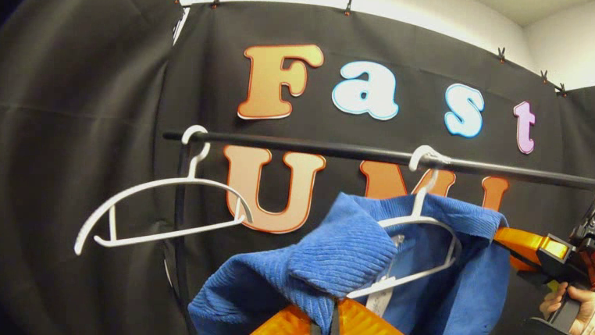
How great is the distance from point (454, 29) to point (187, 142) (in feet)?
3.850

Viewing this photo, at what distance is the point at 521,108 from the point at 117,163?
1473mm

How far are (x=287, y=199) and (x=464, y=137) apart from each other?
666 millimetres

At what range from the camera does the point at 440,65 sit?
0.771m

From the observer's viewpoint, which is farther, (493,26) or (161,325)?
(493,26)

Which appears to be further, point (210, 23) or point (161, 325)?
point (210, 23)

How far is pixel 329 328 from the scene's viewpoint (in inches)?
3.70

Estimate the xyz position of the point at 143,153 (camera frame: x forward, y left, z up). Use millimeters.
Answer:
(728, 524, 55)

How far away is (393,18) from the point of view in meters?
0.821

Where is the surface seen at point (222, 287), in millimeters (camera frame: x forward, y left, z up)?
(153, 56, -95)

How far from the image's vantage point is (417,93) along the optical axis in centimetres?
77.4

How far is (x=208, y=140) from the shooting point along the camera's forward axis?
36.6cm

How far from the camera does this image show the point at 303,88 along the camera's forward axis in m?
0.790

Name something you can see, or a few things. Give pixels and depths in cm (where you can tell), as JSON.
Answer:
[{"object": "white hanger", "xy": [422, 238]}, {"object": "black rail", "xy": [375, 156], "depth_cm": 28.3}, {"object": "blue knitted sweater", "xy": [368, 261]}, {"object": "black upright post", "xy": [179, 222], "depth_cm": 36.9}]

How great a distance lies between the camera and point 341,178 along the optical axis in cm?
77.1

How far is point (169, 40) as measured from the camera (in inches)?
30.17

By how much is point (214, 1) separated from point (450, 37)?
3.367ft
